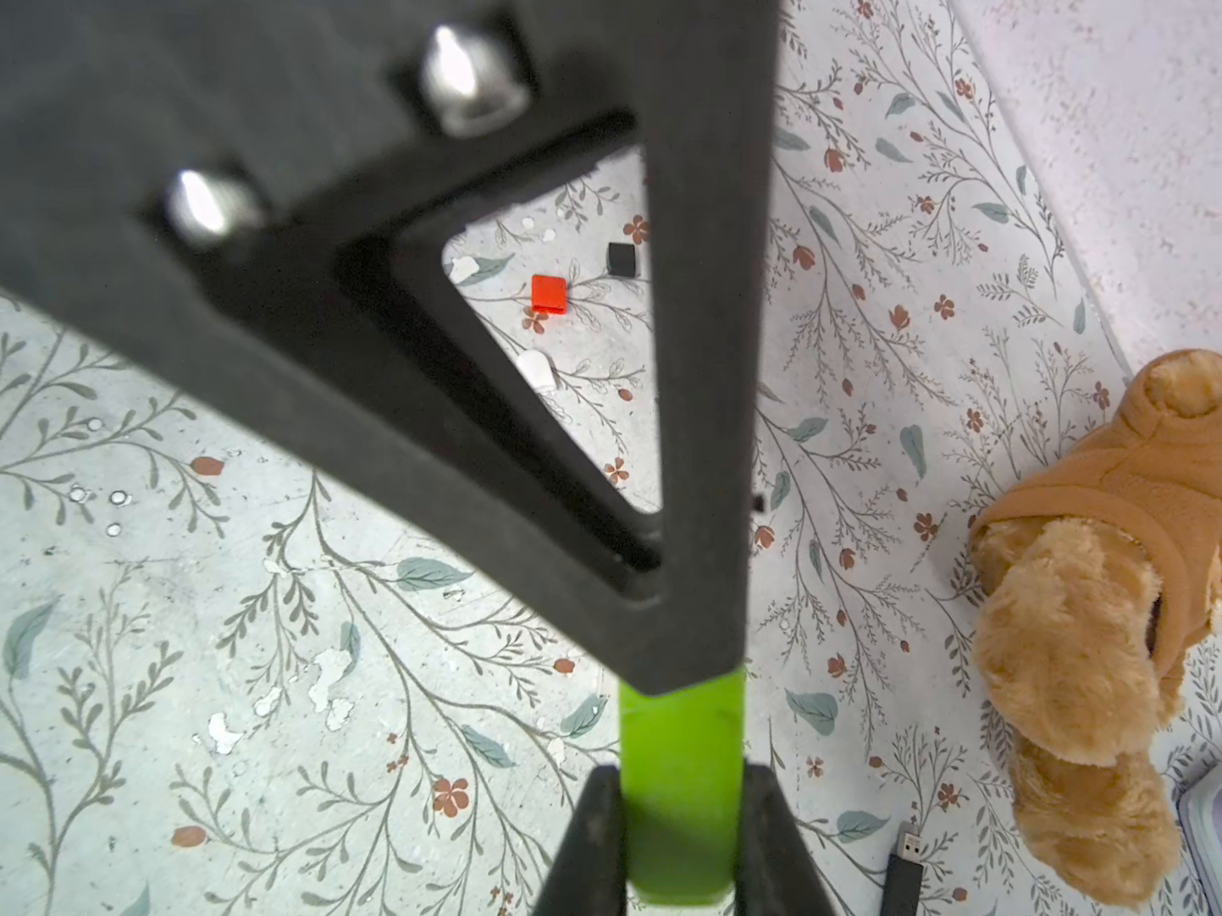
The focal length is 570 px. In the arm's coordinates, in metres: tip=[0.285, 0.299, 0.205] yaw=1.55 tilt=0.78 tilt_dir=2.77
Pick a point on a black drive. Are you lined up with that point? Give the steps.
Black drive: at (898, 889)
Going straight down, the gripper lands at: (684, 801)
Offset right in the picture ≈ 0.180 m
Offset up in the picture ≈ -0.090 m
Picture right, in the arm's axes = (cos(yaw), sin(yaw)) = (cos(1.55), sin(1.55)) = (0.021, 1.000)
Picture up, in the arm's axes = (-sin(yaw), cos(yaw)) = (-1.000, 0.021)
Move = offset right · picture right + offset up · picture up = 0.180 · (0.021, 1.000) + (-0.090) · (-1.000, 0.021) = (0.094, 0.178) m
New position = tip + move = (0.285, 0.299) + (0.094, 0.178) = (0.379, 0.477) m
Distance to move = √(0.094² + 0.178²) = 0.201 m
Lined up (within 0.02 m)? 0.201 ≥ 0.02, so no
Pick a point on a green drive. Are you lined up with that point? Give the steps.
Green drive: at (681, 728)
Going straight down, the gripper lands at: (684, 801)
Offset right in the picture ≈ -0.005 m
Offset up in the picture ≈ 0.013 m
Picture right, in the arm's axes = (cos(yaw), sin(yaw)) = (cos(1.55), sin(1.55)) = (0.021, 1.000)
Picture up, in the arm's axes = (-sin(yaw), cos(yaw)) = (-1.000, 0.021)
Move = offset right · picture right + offset up · picture up = -0.005 · (0.021, 1.000) + 0.013 · (-1.000, 0.021) = (-0.013, -0.005) m
New position = tip + move = (0.285, 0.299) + (-0.013, -0.005) = (0.272, 0.294) m
Distance to move = √((-0.013)² + (-0.005)²) = 0.014 m
Lined up (within 0.02 m)? 0.014 < 0.02, so yes
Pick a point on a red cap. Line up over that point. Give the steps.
Red cap: at (550, 294)
Going straight down, the gripper lands at: (684, 801)
Offset right in the picture ≈ -0.016 m
Offset up in the picture ≈ 0.185 m
Picture right, in the arm's axes = (cos(yaw), sin(yaw)) = (cos(1.55), sin(1.55)) = (0.021, 1.000)
Picture up, in the arm's axes = (-sin(yaw), cos(yaw)) = (-1.000, 0.021)
Move = offset right · picture right + offset up · picture up = -0.016 · (0.021, 1.000) + 0.185 · (-1.000, 0.021) = (-0.185, -0.012) m
New position = tip + move = (0.285, 0.299) + (-0.185, -0.012) = (0.100, 0.287) m
Distance to move = √((-0.185)² + (-0.012)²) = 0.185 m
Lined up already (within 0.02 m)? 0.185 ≥ 0.02, so no
